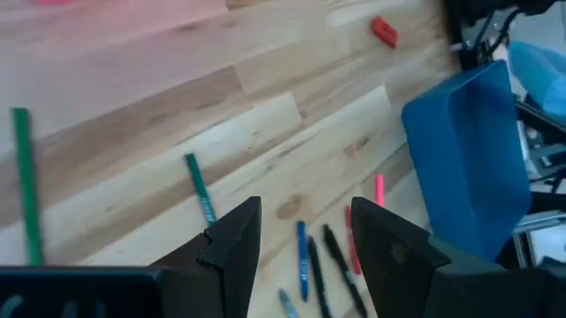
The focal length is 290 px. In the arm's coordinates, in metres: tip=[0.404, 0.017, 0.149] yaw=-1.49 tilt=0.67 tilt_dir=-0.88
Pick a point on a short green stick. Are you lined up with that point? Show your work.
Short green stick: at (199, 187)
Spot straight below the gripper: (195, 186)
Error right in the image ≈ 0.003 m
Error up in the image ≈ 0.000 m
Image right, in the arm's axes = (cos(yaw), sin(yaw)) = (cos(-1.49), sin(-1.49)) = (0.081, -0.997)
Image up, in the arm's axes = (-sin(yaw), cos(yaw)) = (0.997, 0.081)
Move = error right × image right + error up × image up = 0.003 × (0.081, -0.997) + 0.000 × (0.997, 0.081) = (0.000, -0.003) m
Target = tip + move = (0.404, 0.017) + (0.000, -0.003) = (0.404, 0.014) m
Distance to move = √(0.000² + (-0.003)²) = 0.003 m
Lined up (within 0.02 m)? 0.003 < 0.02, so yes
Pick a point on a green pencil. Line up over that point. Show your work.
Green pencil: at (25, 185)
Spot straight below the gripper: (195, 186)
Error right in the image ≈ -0.112 m
Error up in the image ≈ 0.006 m
Image right, in the arm's axes = (cos(yaw), sin(yaw)) = (cos(-1.49), sin(-1.49)) = (0.081, -0.997)
Image up, in the arm's axes = (-sin(yaw), cos(yaw)) = (0.997, 0.081)
Move = error right × image right + error up × image up = -0.112 × (0.081, -0.997) + 0.006 × (0.997, 0.081) = (-0.003, 0.112) m
Target = tip + move = (0.404, 0.017) + (-0.003, 0.112) = (0.401, 0.129) m
Distance to move = √((-0.003)² + 0.112²) = 0.112 m
Already lined up (within 0.02 m)? 0.112 ≥ 0.02, so no
